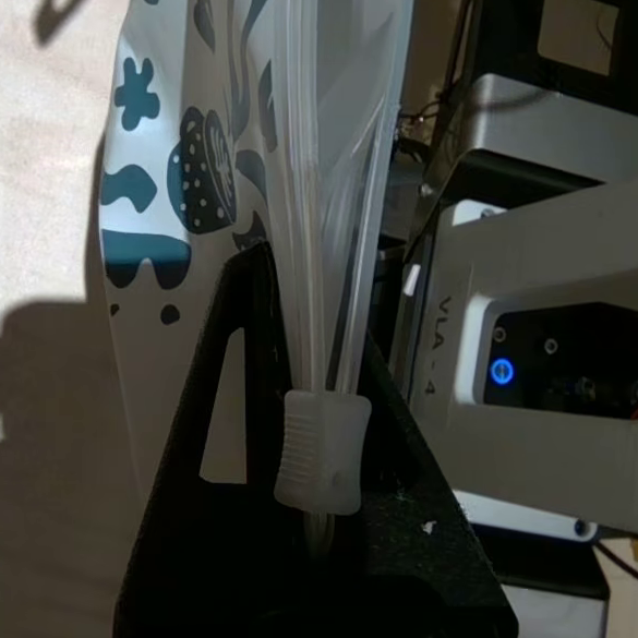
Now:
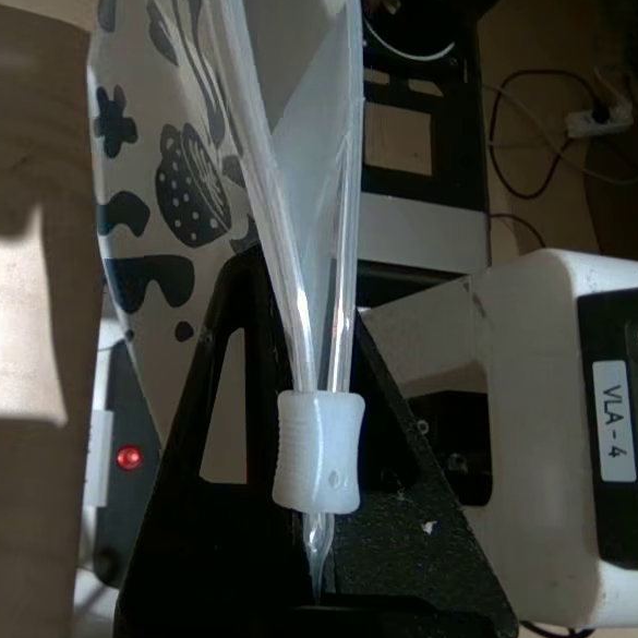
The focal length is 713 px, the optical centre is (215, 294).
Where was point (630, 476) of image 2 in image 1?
out of view
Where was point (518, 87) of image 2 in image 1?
out of view
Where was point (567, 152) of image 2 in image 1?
out of view
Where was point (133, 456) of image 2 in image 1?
hidden
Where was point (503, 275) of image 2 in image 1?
out of view
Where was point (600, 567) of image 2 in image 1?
out of view
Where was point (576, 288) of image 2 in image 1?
out of view
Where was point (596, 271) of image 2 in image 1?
out of view
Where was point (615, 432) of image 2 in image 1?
out of view
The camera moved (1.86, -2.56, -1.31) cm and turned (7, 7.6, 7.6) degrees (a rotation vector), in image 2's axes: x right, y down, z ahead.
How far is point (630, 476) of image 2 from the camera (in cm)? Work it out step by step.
Same point in image 1: out of view, so can't triangulate
Depth ≈ 23.0 cm
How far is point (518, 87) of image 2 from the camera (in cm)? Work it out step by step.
Same point in image 1: out of view, so can't triangulate
Depth ≈ 141.9 cm
